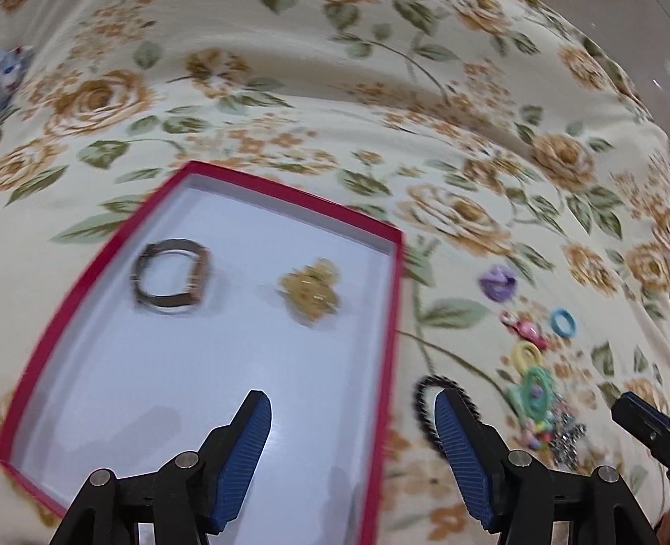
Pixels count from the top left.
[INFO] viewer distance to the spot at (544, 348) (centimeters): 26.6
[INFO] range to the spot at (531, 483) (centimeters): 5.4
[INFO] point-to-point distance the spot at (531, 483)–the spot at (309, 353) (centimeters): 17.0
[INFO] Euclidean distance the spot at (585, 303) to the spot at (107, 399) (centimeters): 51.7
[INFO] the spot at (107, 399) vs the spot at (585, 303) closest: spot at (107, 399)
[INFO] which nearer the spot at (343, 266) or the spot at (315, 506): spot at (315, 506)
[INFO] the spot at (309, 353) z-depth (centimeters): 21.2
